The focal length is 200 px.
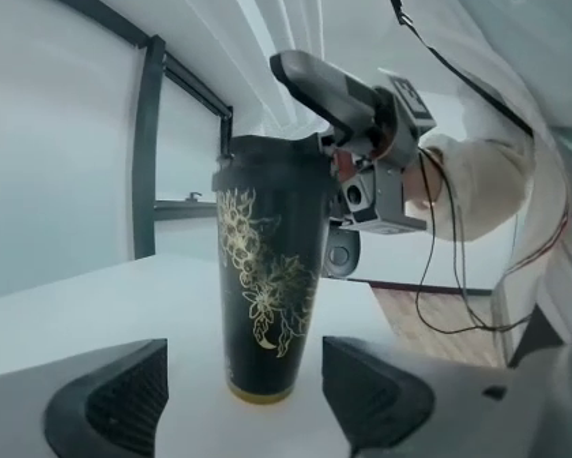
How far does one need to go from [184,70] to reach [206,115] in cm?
43.0

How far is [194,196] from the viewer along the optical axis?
134.5 centimetres

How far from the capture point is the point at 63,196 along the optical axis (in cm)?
46.6

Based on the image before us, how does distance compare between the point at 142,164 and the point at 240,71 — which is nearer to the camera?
the point at 142,164

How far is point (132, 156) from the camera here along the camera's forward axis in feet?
2.53

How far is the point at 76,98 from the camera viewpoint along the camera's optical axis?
1.506 feet

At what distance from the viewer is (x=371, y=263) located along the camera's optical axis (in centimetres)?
286.0

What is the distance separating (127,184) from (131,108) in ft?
1.25

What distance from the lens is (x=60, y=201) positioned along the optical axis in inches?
18.00

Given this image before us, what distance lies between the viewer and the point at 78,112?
18.82 inches

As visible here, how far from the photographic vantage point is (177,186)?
1154 millimetres

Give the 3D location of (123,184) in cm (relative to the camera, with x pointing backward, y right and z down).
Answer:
(-74.1, -72.8, -21.4)

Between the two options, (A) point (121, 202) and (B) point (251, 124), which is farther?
(B) point (251, 124)

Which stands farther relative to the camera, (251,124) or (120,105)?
(251,124)

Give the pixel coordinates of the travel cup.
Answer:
[268, 270]

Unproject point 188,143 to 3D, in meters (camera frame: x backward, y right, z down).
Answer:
(-1.228, -0.637, -0.589)

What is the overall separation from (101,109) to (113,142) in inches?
6.08

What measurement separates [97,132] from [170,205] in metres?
0.55
